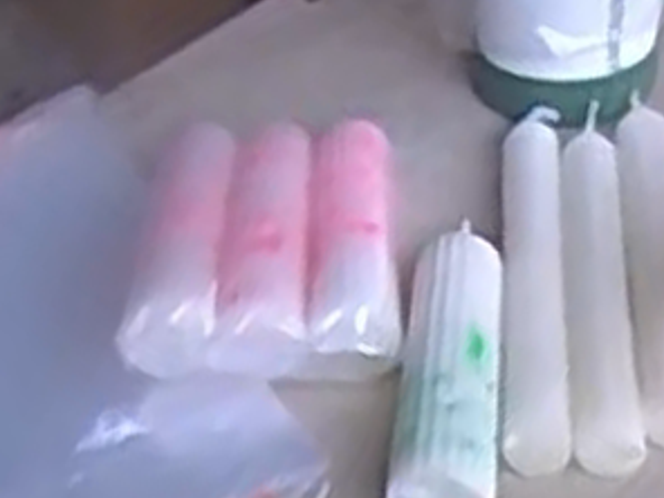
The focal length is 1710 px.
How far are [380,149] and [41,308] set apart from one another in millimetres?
152

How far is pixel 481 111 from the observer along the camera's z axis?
30.18 inches

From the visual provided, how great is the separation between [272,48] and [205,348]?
0.875 ft

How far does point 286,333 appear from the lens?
59.9 cm

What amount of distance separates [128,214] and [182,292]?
0.314 ft

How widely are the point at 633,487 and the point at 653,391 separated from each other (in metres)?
0.035

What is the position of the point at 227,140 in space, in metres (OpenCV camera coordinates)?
(-0.043, -0.044, 0.698)

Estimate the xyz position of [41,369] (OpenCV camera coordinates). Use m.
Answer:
(-0.106, 0.044, 0.620)

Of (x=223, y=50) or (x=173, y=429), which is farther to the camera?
(x=223, y=50)

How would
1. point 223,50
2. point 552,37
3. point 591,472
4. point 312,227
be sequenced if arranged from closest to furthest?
1. point 591,472
2. point 312,227
3. point 552,37
4. point 223,50

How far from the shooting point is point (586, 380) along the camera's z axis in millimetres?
582

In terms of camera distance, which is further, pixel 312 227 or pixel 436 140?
pixel 436 140

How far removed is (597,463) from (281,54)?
32.2 cm

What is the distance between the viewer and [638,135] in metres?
0.715

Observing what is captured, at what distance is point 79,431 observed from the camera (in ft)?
1.942

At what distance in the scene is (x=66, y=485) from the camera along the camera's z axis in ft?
1.881

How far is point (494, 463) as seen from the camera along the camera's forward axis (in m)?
0.556

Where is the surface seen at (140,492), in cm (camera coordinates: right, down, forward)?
(-6.4, 8.2, 57.2)

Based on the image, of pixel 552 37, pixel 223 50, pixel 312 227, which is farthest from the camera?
pixel 223 50

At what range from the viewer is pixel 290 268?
0.623m

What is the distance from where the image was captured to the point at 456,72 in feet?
2.602

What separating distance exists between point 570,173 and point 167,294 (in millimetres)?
185
